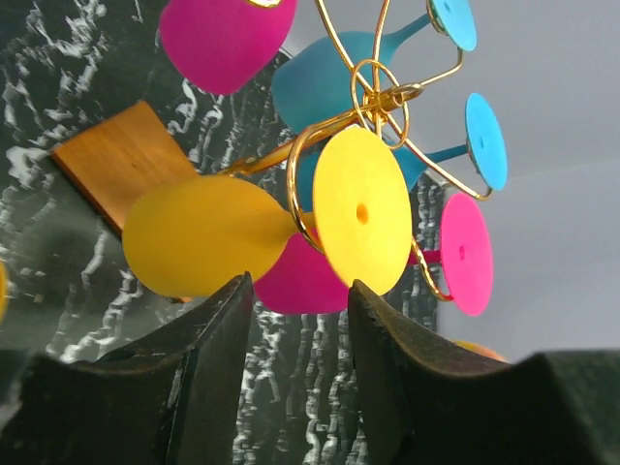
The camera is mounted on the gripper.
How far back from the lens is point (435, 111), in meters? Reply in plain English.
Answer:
Looking through the camera, point (435, 111) is about 0.773m away.
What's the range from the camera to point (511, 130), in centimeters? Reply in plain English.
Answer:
The z-distance from the camera to point (511, 130) is 78.5cm.
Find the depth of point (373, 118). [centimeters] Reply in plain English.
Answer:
Point (373, 118) lies at roughly 23.0cm from the camera.
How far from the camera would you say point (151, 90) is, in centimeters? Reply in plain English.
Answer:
Measured from the camera, point (151, 90) is 46.4cm away.
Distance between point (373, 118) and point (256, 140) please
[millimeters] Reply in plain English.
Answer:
The direct distance between point (373, 118) and point (256, 140) works out to 368mm.
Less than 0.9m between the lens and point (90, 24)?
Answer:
Yes.
